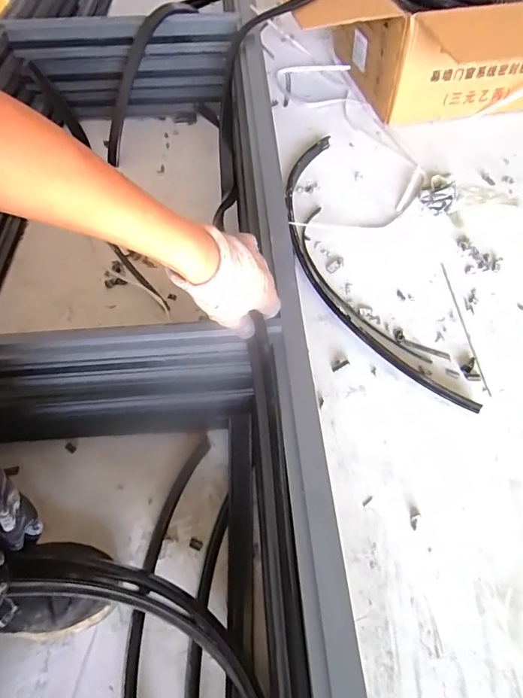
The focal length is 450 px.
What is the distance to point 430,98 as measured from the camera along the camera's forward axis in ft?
3.928

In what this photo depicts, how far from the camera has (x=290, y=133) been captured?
121.0 centimetres

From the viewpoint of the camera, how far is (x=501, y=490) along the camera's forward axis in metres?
0.610

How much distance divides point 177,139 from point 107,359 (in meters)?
0.883

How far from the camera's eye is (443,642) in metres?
0.528

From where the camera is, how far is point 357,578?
564 millimetres

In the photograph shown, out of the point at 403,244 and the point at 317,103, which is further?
the point at 317,103

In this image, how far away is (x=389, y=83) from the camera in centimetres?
117.1

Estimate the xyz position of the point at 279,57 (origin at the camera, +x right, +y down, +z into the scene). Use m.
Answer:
(0.061, -0.962, 1.471)

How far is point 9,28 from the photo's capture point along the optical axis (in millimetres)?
1041

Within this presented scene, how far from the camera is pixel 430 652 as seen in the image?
1.689 feet

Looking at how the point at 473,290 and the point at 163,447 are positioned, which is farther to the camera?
the point at 473,290

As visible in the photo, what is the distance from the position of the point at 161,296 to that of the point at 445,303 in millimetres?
537

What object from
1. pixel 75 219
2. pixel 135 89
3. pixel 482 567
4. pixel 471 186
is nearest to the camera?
pixel 75 219

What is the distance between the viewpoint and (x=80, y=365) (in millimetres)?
513

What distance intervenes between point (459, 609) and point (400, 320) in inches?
17.99

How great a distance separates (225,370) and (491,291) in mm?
595

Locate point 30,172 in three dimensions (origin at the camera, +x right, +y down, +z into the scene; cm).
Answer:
(-14.5, -11.1, 27.9)

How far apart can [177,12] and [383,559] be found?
124.4 centimetres

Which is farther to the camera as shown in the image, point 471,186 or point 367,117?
point 367,117

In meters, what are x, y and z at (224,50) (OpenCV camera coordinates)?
(-0.093, -0.750, 1.118)

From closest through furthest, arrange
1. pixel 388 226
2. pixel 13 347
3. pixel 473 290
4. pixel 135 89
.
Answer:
pixel 13 347 < pixel 473 290 < pixel 388 226 < pixel 135 89

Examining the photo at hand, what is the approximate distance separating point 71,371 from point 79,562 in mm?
211
